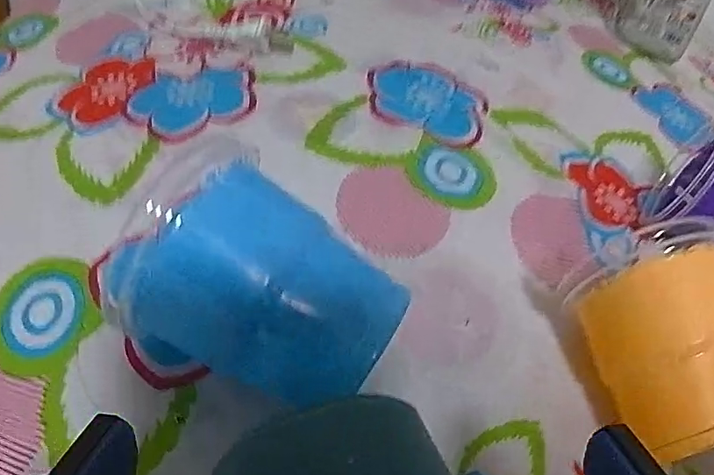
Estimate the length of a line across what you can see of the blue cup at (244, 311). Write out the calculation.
Actual span ≈ 5.9 cm
Edge pixels: (202, 366), (320, 216)
Span in pixels = √((320 − 202)² + (366 − 216)²) = 191 px
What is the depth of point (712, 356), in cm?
15.8
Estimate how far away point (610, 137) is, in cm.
32.3
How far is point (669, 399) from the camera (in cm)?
16.1
